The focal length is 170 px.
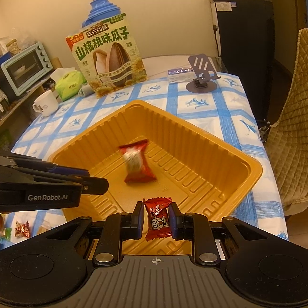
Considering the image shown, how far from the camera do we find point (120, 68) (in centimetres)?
51.7

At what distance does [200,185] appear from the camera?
0.252m

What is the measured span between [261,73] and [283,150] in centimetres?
41.4

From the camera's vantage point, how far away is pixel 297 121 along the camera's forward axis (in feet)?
1.812

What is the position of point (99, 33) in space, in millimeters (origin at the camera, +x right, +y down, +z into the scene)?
(-160, -361, 420)

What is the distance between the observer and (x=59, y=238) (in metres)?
0.069

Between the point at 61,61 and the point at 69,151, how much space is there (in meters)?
1.343

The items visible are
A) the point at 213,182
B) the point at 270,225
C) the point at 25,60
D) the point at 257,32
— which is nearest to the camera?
the point at 270,225

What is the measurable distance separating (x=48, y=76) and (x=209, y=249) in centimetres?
153.2

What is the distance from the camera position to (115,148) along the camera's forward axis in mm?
344

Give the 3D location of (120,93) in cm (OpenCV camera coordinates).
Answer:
(-10.8, -19.8, 54.8)

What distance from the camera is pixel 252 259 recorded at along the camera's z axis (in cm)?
4.9

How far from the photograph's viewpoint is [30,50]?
0.939 metres

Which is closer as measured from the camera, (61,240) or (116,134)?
(61,240)

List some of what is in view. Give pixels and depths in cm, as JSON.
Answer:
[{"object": "small red milk candy", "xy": [157, 217], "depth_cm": 12.6}]

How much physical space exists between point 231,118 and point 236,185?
0.182 metres

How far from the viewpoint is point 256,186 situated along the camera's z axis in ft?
0.742

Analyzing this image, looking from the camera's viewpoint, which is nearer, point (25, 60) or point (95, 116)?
point (95, 116)
